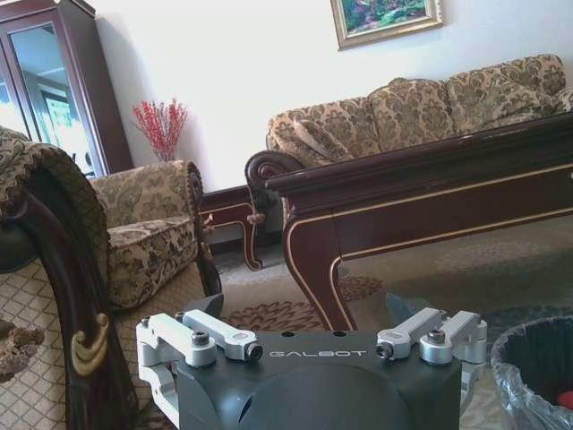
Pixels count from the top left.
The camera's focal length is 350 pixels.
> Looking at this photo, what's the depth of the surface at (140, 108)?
100.9 inches
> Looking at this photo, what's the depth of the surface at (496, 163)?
28.3 inches
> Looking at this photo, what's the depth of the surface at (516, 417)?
12.8 inches
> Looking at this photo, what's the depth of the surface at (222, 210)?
80.2 inches
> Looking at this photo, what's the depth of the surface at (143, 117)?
100.8 inches
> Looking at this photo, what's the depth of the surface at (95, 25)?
105.9 inches
